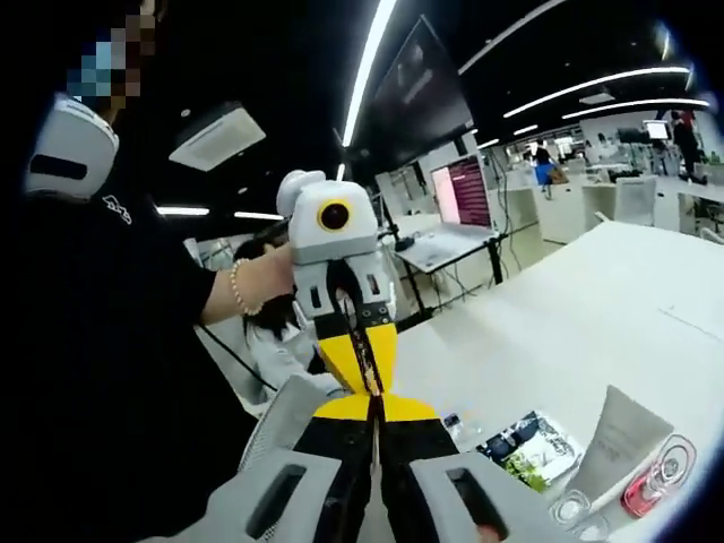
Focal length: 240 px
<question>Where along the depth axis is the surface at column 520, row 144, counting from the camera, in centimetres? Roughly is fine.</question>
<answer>roughly 366 centimetres</answer>
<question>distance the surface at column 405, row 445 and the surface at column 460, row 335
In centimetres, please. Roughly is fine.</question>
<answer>roughly 48 centimetres</answer>
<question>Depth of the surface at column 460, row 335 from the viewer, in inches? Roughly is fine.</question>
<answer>roughly 20 inches</answer>
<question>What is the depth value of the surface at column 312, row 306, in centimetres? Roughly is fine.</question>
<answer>roughly 17 centimetres</answer>
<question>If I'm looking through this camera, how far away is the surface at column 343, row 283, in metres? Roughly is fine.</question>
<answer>roughly 0.22 metres</answer>
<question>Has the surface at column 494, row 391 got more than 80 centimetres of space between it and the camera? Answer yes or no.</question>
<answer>no</answer>
